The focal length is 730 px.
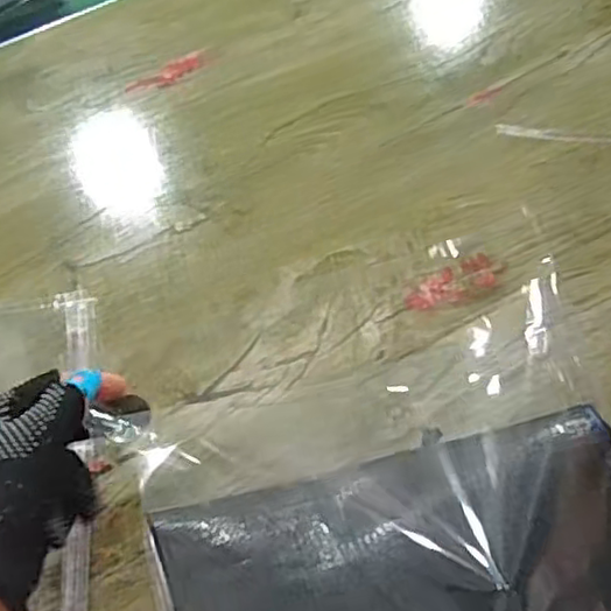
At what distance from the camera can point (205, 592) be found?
1.114 feet

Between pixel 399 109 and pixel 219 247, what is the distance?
18.5 cm

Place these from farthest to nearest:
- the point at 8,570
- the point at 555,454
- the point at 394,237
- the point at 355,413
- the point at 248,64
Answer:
the point at 248,64
the point at 394,237
the point at 355,413
the point at 555,454
the point at 8,570

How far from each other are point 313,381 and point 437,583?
172 millimetres

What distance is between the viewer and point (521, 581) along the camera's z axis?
332 millimetres

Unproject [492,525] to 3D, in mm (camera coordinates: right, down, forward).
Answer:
(79, 93, 337)

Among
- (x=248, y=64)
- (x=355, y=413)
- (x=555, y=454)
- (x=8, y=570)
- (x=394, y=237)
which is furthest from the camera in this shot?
(x=248, y=64)

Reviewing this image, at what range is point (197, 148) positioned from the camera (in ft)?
1.80

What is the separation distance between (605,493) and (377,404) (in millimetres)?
147

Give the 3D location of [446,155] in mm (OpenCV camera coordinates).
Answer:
(103, -112, 548)

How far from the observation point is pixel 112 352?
1.563ft

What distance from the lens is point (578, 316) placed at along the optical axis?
502 millimetres

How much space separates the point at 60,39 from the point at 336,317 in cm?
35.3

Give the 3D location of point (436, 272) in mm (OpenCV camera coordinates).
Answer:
(88, -24, 511)

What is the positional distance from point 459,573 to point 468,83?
0.39 metres

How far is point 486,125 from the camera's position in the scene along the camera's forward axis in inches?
22.11

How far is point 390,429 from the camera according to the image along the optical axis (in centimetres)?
46.8

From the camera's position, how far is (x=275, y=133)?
0.56 meters

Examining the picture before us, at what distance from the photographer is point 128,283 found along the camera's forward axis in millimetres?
502

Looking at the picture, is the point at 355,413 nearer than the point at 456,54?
Yes

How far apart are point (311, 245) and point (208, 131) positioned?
0.419ft

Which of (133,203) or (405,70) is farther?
(405,70)

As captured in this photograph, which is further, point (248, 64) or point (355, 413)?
point (248, 64)
